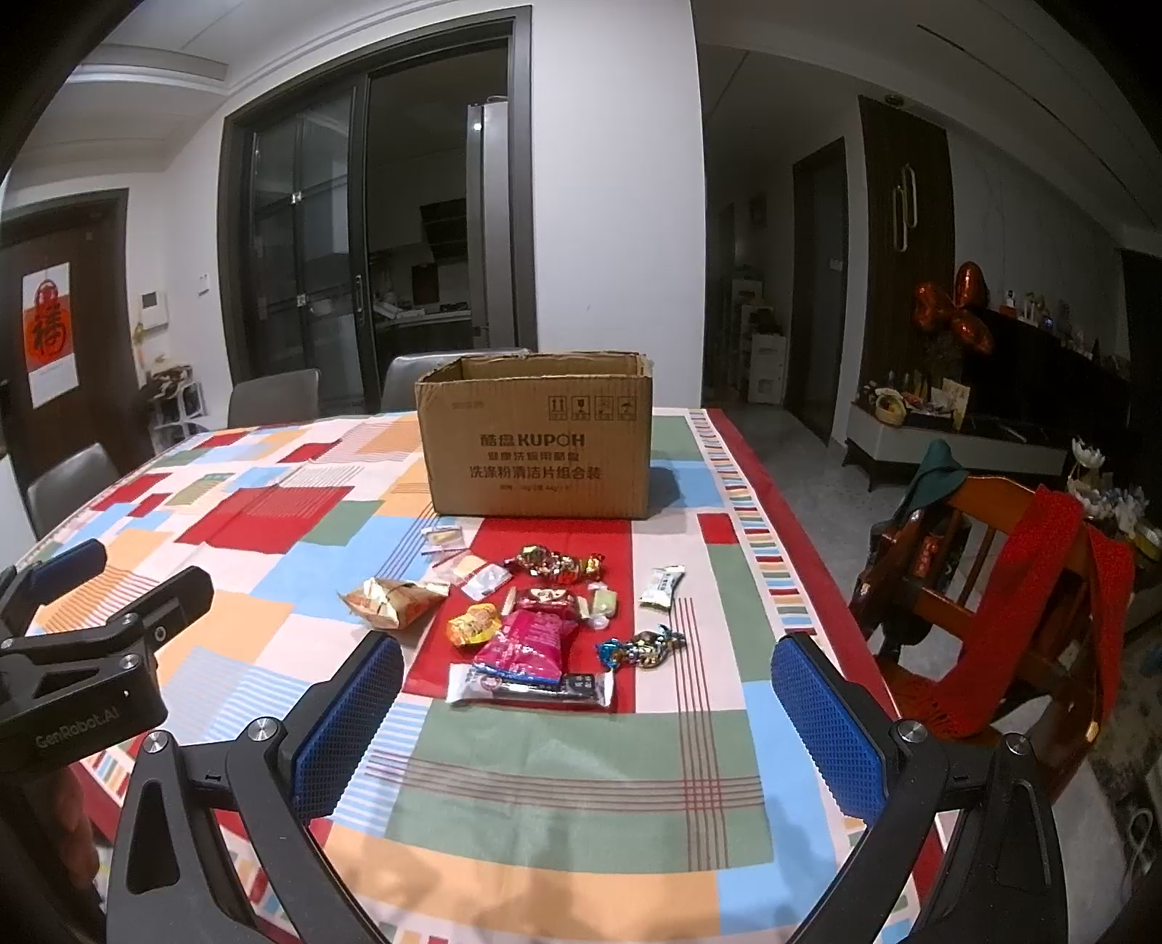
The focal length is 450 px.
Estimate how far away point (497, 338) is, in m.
1.750
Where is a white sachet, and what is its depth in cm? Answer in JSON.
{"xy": [662, 584], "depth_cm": 35.7}
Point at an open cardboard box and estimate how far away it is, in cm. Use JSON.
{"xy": [537, 436], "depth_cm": 42.9}
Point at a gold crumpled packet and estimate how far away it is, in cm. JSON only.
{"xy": [392, 602], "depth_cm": 30.3}
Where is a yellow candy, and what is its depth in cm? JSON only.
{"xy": [472, 624], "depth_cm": 30.9}
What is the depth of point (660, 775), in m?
0.215
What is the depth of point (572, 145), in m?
1.195
